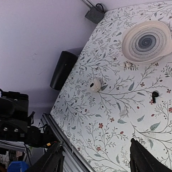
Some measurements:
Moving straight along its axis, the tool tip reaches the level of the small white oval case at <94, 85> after 0.34m.
